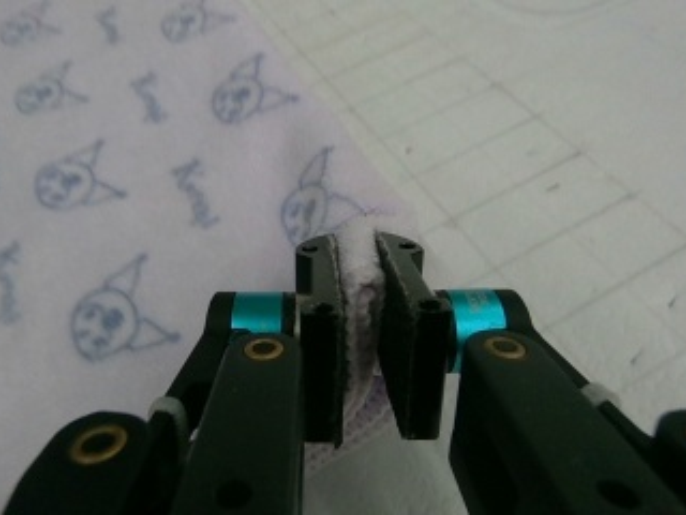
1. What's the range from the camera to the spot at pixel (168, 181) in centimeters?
The camera is 14.5 centimetres from the spot at pixel (168, 181).
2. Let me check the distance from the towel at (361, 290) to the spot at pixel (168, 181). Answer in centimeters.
That's roughly 8.4 centimetres.
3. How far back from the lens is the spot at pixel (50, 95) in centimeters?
I'd say 17.6 centimetres.
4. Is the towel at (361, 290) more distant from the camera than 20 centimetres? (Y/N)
N.
